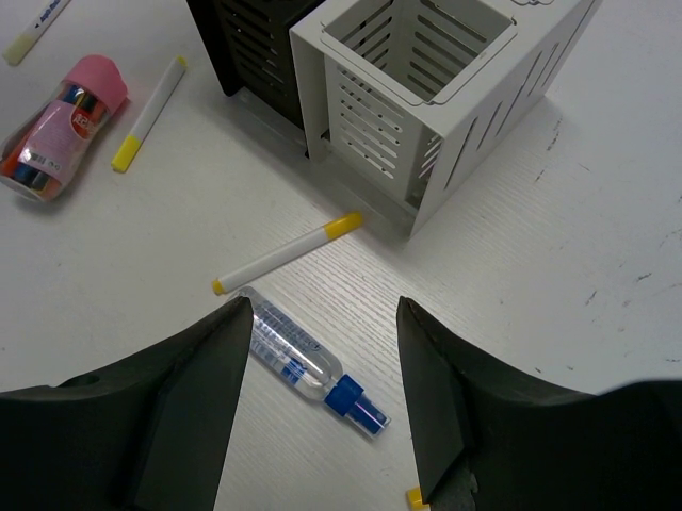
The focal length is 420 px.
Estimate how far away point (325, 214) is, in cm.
33.1
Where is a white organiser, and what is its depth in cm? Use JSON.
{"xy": [472, 63], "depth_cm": 21.4}
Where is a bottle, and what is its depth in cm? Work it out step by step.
Location: (280, 343)
Edges: (290, 385), (323, 346)
Apparent size = √((323 - 290)² + (385 - 346)²) = 51 px
Actual size ≈ 3.6 cm
Depth = focal length · actual size / apparent size = 420 · 3.6 / 51 = 29.6 cm
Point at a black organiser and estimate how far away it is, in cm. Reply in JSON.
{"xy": [245, 32], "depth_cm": 29.0}
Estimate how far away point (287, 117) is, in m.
0.359
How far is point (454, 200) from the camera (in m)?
0.332
